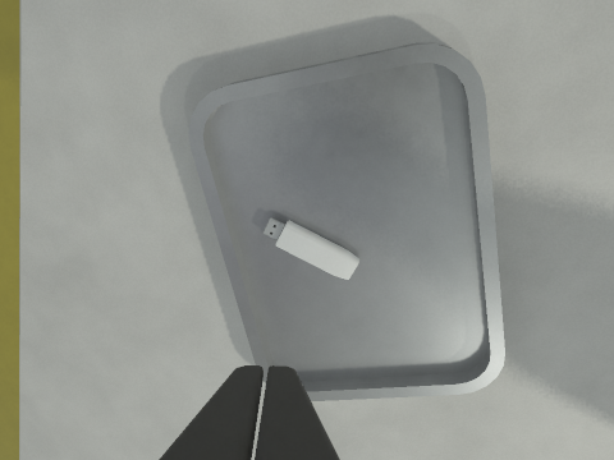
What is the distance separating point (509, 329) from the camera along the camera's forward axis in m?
0.217

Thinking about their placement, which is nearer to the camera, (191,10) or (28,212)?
(191,10)

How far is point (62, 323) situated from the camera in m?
0.257

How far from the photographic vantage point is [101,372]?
0.875 ft

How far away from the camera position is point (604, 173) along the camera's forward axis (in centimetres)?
18.5

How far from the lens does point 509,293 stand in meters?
0.210

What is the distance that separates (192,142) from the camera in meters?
0.194

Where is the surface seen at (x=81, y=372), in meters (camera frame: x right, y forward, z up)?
(-0.123, 0.269, -0.078)

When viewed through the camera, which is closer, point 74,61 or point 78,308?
point 74,61

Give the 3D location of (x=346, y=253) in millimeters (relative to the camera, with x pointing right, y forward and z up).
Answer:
(16, 206, -10)

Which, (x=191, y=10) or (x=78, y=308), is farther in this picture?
(x=78, y=308)

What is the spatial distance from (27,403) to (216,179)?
19.3 cm

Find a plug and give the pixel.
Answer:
(312,248)

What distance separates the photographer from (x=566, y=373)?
0.221 metres

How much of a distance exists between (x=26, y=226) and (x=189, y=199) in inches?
3.40

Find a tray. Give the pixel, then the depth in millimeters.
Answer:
(376, 198), 200 millimeters

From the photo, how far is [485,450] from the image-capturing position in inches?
9.67

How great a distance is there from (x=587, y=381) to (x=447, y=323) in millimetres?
68

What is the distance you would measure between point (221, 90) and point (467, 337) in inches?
5.74
